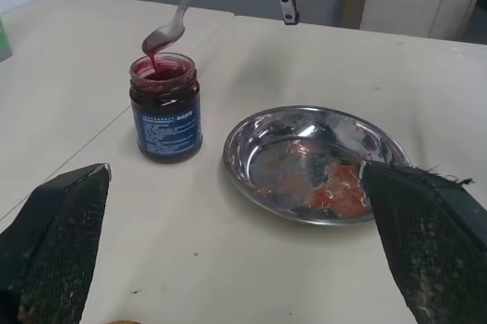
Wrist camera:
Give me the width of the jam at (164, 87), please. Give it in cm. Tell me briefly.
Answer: 5.2 centimeters wide.
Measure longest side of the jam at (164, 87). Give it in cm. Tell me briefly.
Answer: Maybe 9.0 centimeters.
